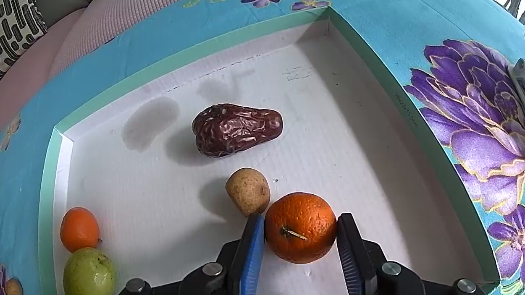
Printing this photo line by line beginning at the top, would the small brown fruit at x=248, y=189 start printing later than the red date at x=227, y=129?
Yes
In top-left-origin pixel coordinates, would checking whether the y of the red date exceeds the y of the orange at x=299, y=225 return true?
No
If the camera were pointing due south, would the red date be east or west of the green fruit at x=89, y=270?
West
If the green fruit at x=89, y=270 were pushed straight toward the orange at x=299, y=225, which way would it move from the camera's view, left or right?
Right
Suppose you tipped the photo onto its side so its top edge faced right. Which of the green fruit at x=89, y=270 or the small brown fruit at x=248, y=189 would sit nearer the left edge?
The green fruit
If you pan a magnifier upward starting at the photo's bottom edge, which of the orange at x=299, y=225 or the green fruit at x=89, y=270 does it pass over first?
The green fruit
